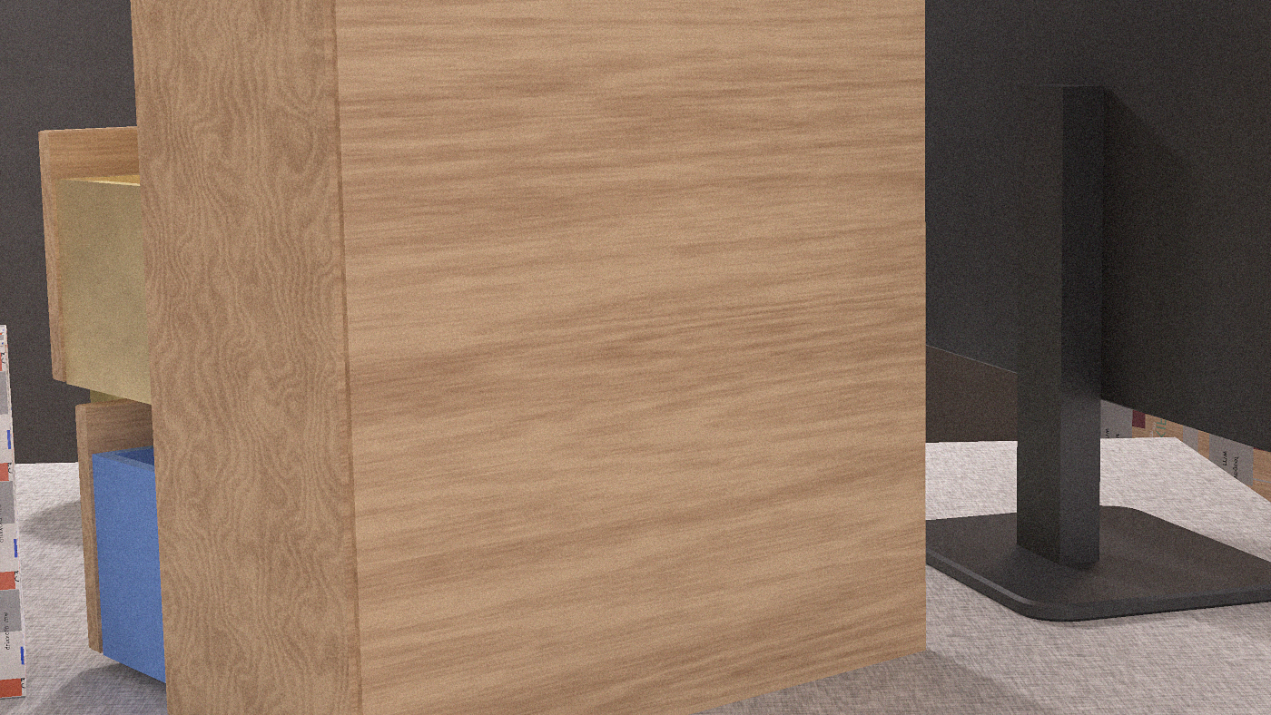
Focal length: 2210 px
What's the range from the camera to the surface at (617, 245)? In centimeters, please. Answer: 97.0 centimetres
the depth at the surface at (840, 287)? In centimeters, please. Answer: 105.9 centimetres
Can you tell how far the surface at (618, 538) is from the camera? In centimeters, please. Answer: 98.7 centimetres
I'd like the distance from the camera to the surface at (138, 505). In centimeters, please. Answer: 107.0 centimetres
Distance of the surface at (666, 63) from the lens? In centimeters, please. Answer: 97.7 centimetres
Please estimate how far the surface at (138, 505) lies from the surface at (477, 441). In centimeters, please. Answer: 22.5 centimetres
